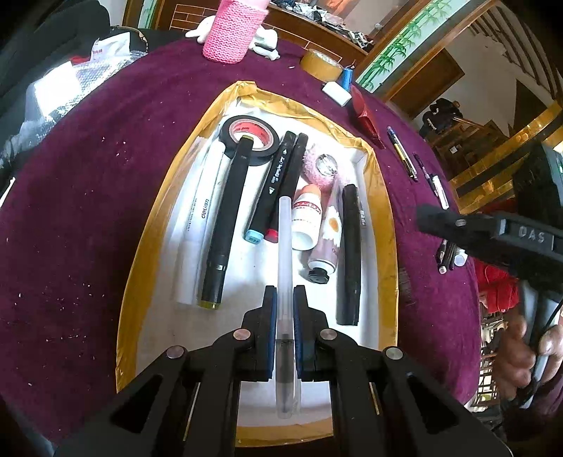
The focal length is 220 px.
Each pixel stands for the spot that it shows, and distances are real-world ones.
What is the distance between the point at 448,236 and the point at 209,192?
180 mm

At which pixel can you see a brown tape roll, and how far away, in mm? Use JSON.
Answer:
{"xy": [321, 64], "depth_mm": 368}

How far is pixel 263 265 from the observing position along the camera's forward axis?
0.532 feet

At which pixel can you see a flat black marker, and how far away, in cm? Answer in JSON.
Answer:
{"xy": [349, 253], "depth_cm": 18.7}

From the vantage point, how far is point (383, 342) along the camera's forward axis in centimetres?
15.2

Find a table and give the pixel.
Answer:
(88, 196)

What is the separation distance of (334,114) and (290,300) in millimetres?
353

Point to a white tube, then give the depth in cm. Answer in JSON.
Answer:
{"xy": [200, 218], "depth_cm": 14.4}

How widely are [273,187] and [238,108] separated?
0.106 meters

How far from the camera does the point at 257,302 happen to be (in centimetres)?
14.9

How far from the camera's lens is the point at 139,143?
15.4cm

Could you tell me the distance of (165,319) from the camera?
0.375 ft

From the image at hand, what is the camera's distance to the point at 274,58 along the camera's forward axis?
0.340 metres

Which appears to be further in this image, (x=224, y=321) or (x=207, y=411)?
(x=224, y=321)

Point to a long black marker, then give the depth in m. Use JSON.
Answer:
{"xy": [227, 225], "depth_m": 0.144}

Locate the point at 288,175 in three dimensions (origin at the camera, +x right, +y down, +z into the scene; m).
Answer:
(0.006, -0.058, 0.193)

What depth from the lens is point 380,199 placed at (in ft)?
0.689

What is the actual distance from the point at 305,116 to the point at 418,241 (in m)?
0.256

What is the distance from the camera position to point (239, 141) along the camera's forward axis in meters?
0.171

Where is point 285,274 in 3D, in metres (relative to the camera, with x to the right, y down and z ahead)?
(0.002, 0.022, 0.127)

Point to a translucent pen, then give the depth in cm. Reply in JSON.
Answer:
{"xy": [284, 266], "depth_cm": 13.1}

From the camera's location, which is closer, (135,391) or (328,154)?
(135,391)

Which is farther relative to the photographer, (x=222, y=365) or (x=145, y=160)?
(x=145, y=160)
